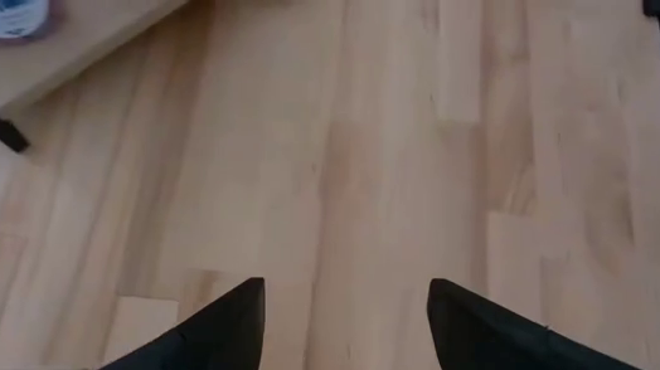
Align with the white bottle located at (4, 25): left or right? left
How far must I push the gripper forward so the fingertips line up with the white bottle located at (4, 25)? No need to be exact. 18 cm
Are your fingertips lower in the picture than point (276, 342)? no
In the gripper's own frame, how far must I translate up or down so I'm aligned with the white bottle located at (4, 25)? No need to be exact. 9 cm up
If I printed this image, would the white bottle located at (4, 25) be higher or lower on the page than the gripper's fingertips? higher
